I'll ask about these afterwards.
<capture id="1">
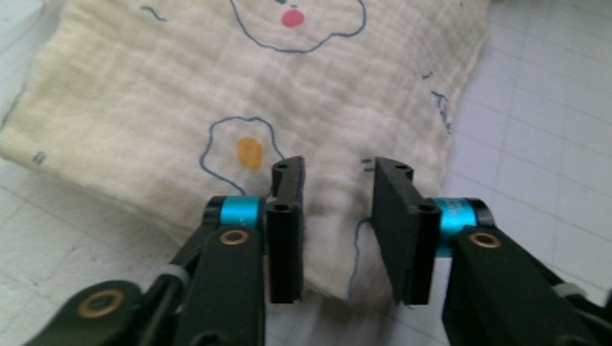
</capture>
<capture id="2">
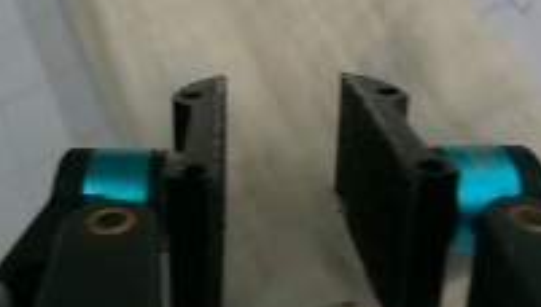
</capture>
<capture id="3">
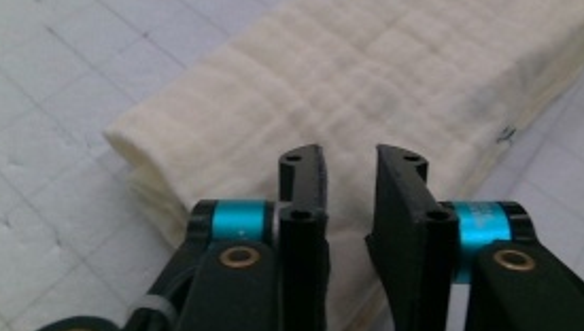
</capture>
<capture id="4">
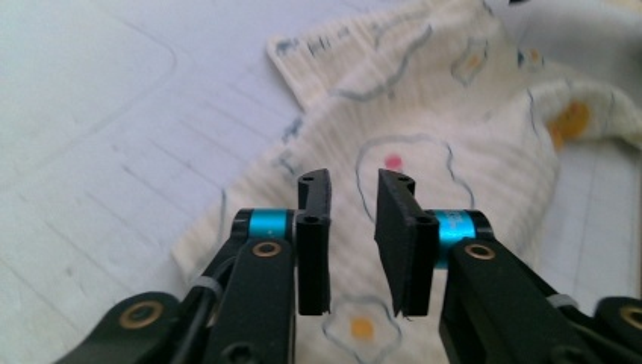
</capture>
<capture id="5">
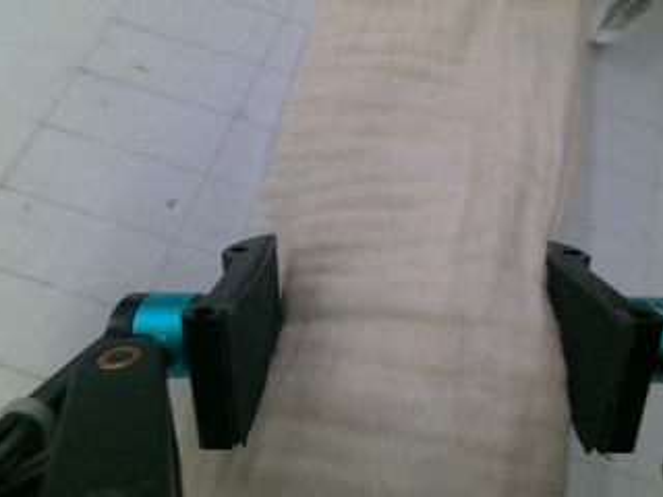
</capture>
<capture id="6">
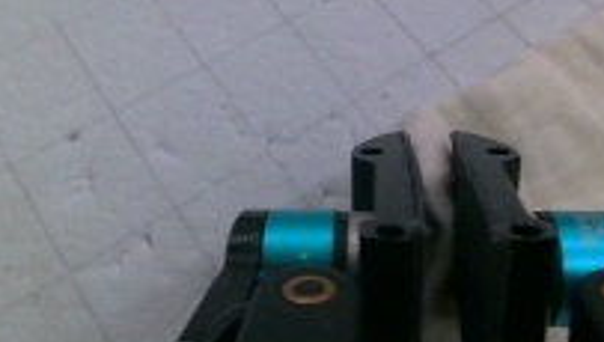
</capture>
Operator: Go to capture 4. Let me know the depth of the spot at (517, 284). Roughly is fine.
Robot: approximately 6 centimeters
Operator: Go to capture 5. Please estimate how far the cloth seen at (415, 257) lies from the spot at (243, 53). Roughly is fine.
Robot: approximately 9 centimeters
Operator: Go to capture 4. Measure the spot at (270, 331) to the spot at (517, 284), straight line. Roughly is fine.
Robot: approximately 5 centimeters
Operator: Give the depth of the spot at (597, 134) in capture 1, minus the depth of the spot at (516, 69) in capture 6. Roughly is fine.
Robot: 2 centimeters
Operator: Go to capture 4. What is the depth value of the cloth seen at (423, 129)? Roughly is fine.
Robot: approximately 20 centimeters
